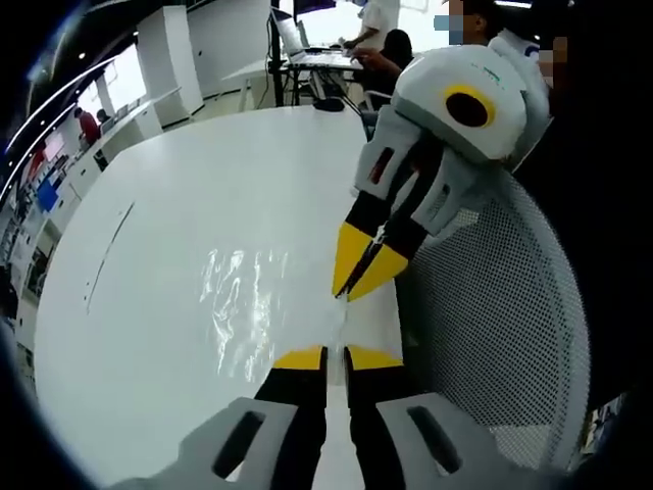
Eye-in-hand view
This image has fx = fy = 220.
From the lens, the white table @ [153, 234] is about 0.312 m away.
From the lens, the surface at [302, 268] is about 0.274 m away.
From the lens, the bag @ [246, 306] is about 0.243 m away.
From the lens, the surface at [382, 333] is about 0.224 m away.
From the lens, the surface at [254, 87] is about 1.821 m away.
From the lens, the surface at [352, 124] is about 0.521 m away.
